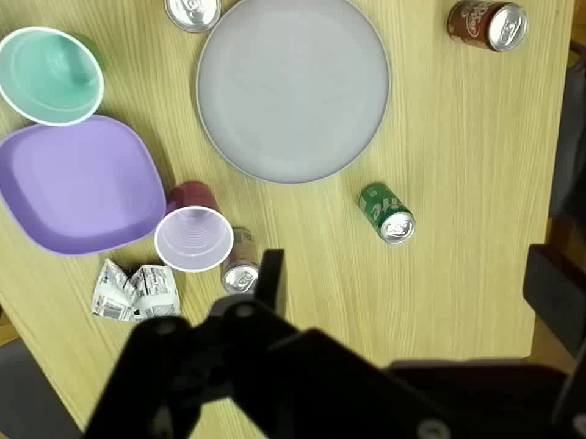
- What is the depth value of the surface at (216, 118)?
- The camera is 23.7 inches from the surface at (216, 118).
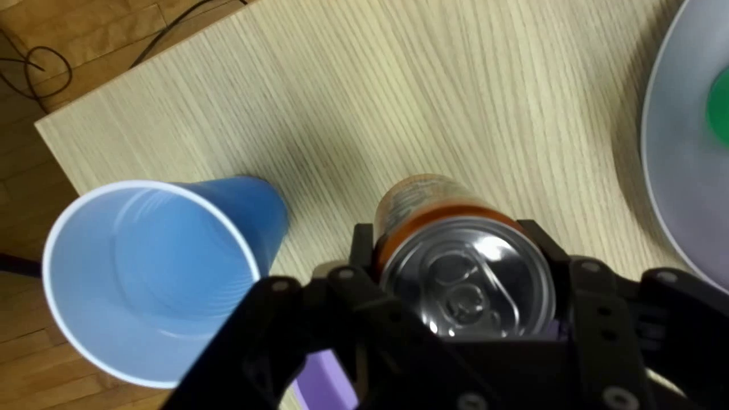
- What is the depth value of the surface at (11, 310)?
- The camera is 46.0 inches from the surface at (11, 310).
